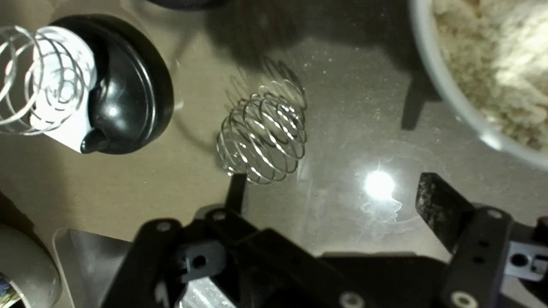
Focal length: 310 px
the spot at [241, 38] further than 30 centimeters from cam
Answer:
no
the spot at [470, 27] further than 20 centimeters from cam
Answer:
no
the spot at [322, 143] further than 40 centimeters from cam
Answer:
no
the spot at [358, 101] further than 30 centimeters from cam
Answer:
no
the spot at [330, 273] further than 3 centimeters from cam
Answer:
yes
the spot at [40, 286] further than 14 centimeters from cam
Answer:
yes
